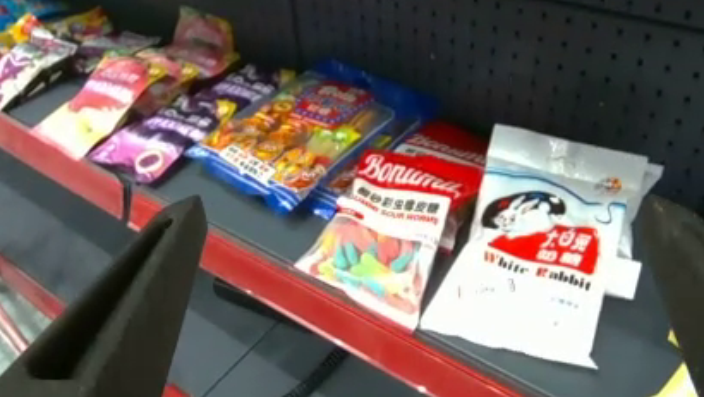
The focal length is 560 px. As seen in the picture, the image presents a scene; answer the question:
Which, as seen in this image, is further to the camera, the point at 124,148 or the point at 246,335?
the point at 246,335

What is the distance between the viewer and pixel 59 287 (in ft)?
3.410

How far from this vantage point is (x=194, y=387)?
2.856ft

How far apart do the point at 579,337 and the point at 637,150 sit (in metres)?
0.246

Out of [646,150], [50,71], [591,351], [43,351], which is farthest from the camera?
[50,71]

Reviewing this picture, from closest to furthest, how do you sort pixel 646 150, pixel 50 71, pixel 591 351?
pixel 591 351, pixel 646 150, pixel 50 71

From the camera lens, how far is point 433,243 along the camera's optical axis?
1.568 ft

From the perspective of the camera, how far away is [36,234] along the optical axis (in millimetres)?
1141

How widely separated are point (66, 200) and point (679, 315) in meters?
1.274

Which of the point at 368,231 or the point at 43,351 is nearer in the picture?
the point at 43,351

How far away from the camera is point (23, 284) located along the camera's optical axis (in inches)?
43.33

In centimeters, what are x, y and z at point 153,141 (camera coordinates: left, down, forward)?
(22.2, -6.3, 65.6)

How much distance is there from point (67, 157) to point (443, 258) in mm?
463

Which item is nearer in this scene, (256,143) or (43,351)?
(43,351)

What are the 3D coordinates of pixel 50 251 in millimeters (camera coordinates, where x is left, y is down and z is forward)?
(573, 104, 1103)

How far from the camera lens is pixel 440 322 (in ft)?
1.455

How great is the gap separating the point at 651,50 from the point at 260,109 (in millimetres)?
405

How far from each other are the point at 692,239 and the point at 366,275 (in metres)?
0.379

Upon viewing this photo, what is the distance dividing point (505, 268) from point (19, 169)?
1208 millimetres

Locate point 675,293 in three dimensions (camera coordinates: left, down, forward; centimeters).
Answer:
(-6.6, 1.9, 11.1)

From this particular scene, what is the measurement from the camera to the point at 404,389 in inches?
32.68

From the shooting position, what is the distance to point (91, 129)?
696 mm

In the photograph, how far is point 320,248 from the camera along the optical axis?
0.515 m
